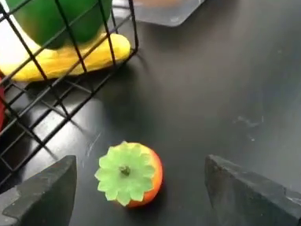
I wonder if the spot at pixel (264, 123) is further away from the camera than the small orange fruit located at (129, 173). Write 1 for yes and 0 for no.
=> 1
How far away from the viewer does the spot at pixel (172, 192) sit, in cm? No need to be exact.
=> 14 centimetres
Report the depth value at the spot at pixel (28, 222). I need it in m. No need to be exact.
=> 0.06 metres
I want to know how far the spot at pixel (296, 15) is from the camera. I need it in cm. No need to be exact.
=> 21 centimetres
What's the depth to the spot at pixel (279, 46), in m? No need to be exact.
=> 0.19 metres
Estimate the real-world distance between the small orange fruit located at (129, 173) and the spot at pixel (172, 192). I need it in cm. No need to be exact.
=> 3 centimetres
